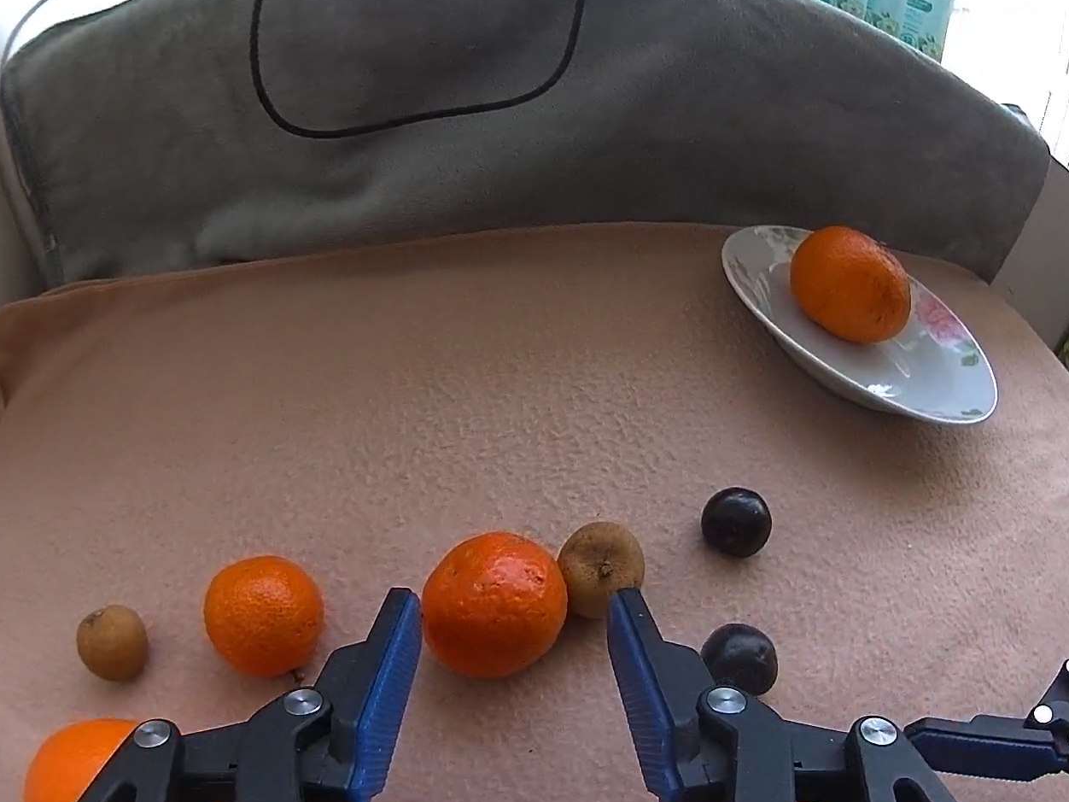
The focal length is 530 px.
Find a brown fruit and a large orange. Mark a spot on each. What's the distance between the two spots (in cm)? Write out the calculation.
Brown fruit: pixel (109, 636), depth: about 12.1 cm
Large orange: pixel (493, 605), depth: about 12.6 cm
Difference in the image plane: about 12.2 cm
Depth difference = 12.6 - 12.1 = 0.5 cm
Total distance = sqrt(difference in the image plane^2 + depth difference^2) = sqrt(12.2^2 + 0.5^2) = 12.2 cm
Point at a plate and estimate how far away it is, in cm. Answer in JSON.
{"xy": [931, 374], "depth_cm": 22.9}
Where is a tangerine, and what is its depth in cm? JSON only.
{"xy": [849, 282], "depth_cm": 21.9}
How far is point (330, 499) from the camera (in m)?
0.180
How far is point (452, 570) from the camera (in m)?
0.133
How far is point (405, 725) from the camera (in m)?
0.133
